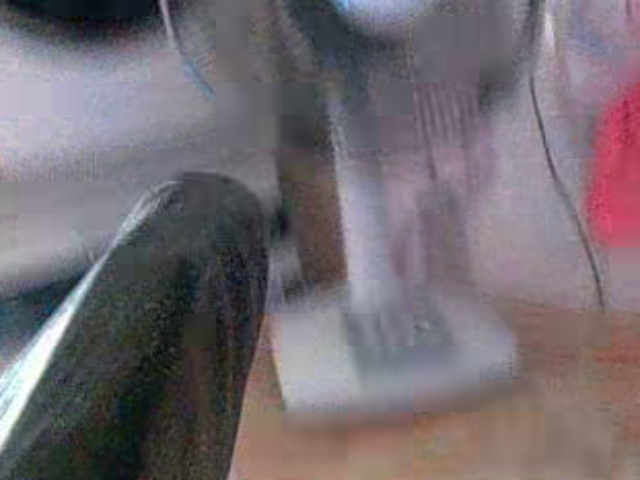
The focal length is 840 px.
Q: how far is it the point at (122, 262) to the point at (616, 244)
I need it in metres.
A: The distance is about 0.952 m.
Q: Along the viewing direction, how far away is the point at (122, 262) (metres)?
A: Looks like 0.079 m.
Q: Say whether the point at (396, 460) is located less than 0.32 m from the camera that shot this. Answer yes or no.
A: no
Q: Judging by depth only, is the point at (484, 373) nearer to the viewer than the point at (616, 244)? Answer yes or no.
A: yes
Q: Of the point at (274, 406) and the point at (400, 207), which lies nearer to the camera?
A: The point at (274, 406) is nearer.
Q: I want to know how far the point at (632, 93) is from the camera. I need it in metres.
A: It's about 0.930 m away.
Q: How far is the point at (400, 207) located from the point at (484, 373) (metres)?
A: That's roughly 0.390 m.
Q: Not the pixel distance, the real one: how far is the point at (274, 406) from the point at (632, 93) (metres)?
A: That's roughly 0.533 m.
